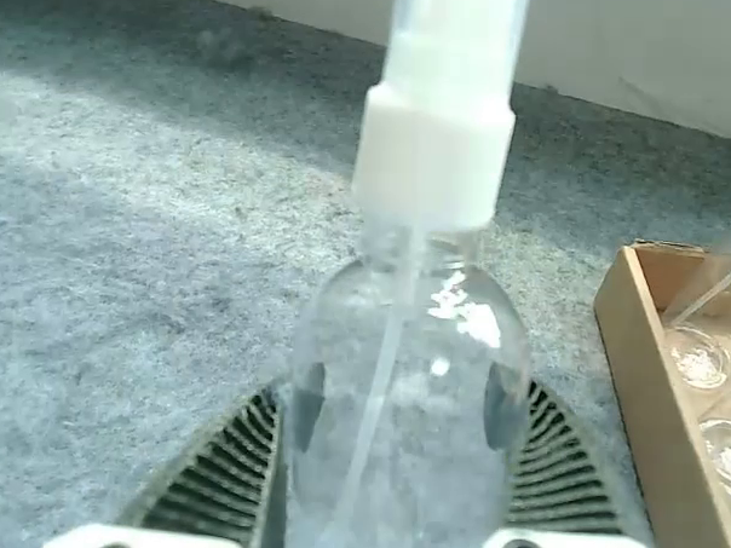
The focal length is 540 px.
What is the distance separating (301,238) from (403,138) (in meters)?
0.21

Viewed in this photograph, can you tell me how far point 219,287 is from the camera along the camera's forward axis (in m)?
0.26

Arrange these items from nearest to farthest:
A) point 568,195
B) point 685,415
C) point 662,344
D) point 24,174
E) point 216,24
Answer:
point 685,415 → point 662,344 → point 24,174 → point 568,195 → point 216,24

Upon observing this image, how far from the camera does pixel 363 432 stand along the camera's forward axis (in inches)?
3.77

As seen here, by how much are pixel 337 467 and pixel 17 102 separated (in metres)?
0.35

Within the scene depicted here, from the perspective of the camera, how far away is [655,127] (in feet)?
1.29

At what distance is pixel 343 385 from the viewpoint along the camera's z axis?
0.10 metres

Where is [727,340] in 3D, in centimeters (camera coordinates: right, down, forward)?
(17.7, 3.3, 26.1)

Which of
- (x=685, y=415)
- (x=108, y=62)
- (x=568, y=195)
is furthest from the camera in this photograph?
(x=108, y=62)

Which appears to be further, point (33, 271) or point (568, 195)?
point (568, 195)

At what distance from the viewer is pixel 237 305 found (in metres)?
0.25

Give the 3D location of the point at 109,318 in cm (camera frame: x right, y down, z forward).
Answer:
(-11.0, 1.9, 24.1)

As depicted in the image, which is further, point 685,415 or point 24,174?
point 24,174

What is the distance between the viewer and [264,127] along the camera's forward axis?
350 millimetres

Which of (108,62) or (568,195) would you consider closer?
(568,195)

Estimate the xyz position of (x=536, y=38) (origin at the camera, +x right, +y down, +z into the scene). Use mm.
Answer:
(126, -174, 397)

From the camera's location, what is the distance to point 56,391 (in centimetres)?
21.6

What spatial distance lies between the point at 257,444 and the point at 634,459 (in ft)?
0.58

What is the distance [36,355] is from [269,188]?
14.0 centimetres

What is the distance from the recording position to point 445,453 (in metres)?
0.10

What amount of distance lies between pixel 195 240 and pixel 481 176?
0.22 meters

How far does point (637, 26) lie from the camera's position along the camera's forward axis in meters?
0.37

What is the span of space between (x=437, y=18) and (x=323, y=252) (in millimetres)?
209
